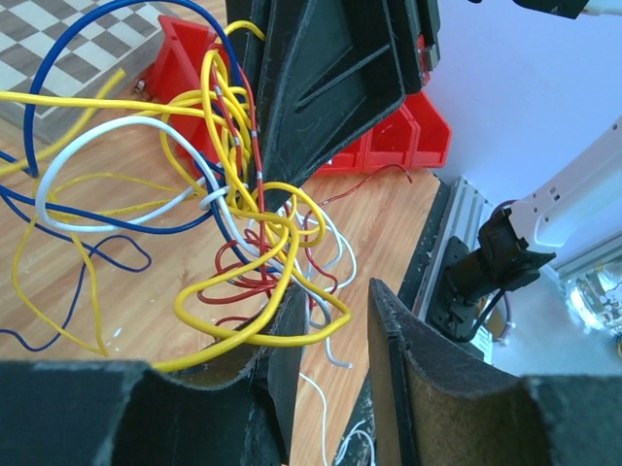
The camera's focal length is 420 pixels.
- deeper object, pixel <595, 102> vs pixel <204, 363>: pixel <595, 102>
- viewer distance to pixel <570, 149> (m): 0.73
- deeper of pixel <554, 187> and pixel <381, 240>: pixel <381, 240>
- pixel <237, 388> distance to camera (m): 0.05
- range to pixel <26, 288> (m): 0.32
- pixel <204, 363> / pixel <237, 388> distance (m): 0.03
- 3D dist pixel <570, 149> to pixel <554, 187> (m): 0.35
